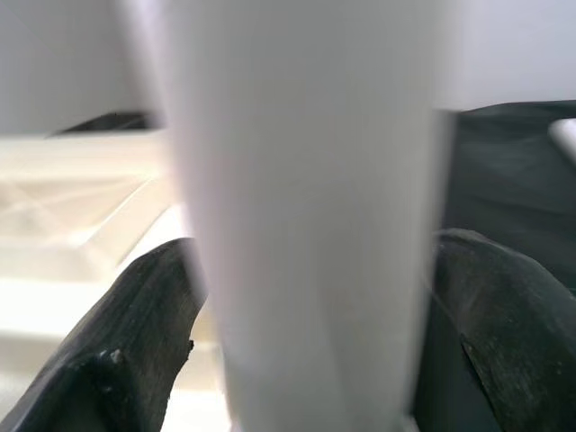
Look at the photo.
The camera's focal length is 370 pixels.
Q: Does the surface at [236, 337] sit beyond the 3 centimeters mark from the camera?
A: Yes.
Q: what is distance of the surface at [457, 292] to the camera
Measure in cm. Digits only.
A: 7.0
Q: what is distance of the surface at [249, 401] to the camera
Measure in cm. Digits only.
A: 7.6
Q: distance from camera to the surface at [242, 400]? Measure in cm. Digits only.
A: 7.7
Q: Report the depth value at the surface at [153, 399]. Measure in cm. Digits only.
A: 6.1
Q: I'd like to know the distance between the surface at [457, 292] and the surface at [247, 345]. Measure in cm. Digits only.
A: 4.1
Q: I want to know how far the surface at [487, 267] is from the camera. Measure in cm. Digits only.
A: 6.6
